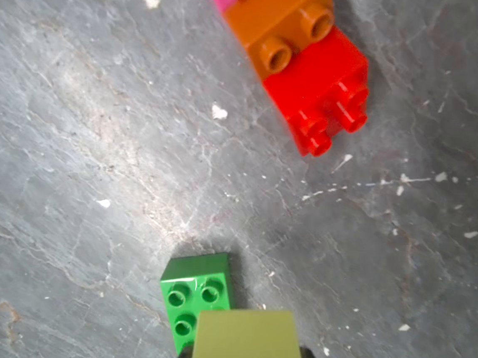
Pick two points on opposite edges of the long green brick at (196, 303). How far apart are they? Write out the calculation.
Real size ~ 3.1 cm
Edges: (166, 307), (232, 299)
Size in the image = sqrt((232 - 166)**2 + (307 - 299)**2) = 66 px
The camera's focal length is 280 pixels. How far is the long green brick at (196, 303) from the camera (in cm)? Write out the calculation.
Distance = focal length * real size / size in the image = 280 * 3.1 / 66 = 13.2 cm
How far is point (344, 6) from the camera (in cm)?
11.8
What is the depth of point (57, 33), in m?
0.121
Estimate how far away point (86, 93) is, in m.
0.128
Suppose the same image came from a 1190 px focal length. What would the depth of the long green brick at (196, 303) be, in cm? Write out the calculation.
Distance = focal length * real size / size in the image = 1190 * 3.1 / 66 = 55.9 cm
